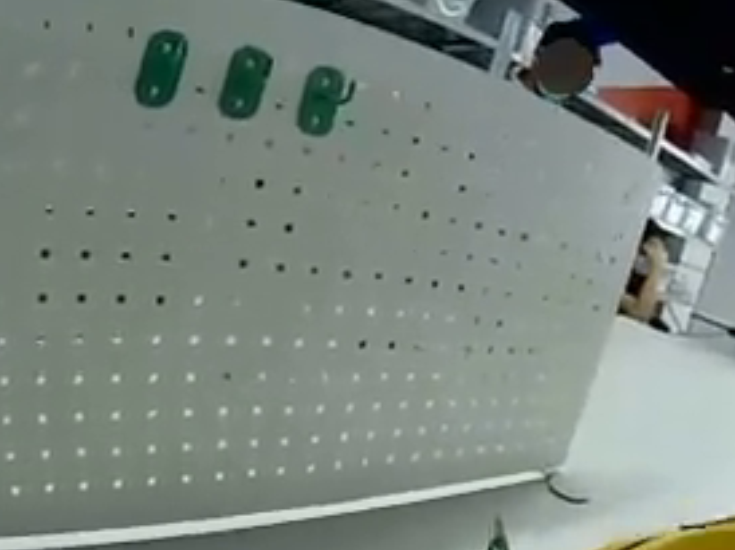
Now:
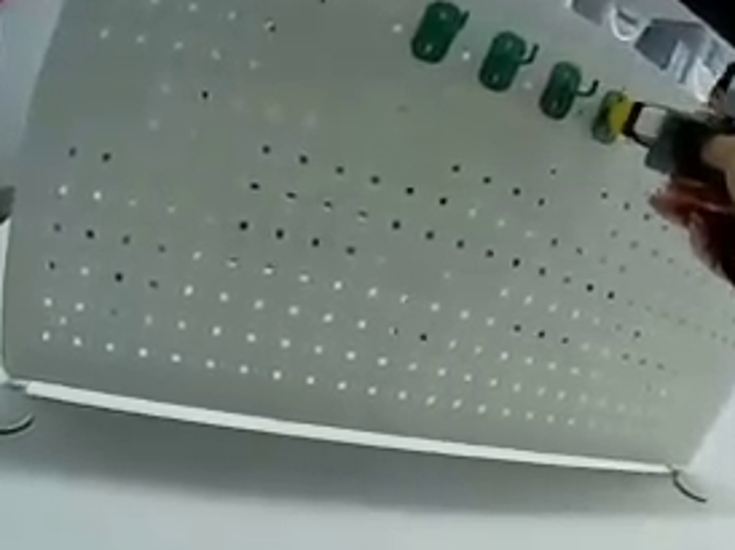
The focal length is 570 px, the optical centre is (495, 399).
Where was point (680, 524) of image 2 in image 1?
[561, 534]
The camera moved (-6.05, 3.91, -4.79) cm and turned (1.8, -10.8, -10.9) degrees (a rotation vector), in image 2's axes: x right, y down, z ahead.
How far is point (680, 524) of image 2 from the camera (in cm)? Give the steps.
Same point in image 1: (561, 534)
Lens distortion: too large to triangulate
Estimated depth ≈ 55.6 cm
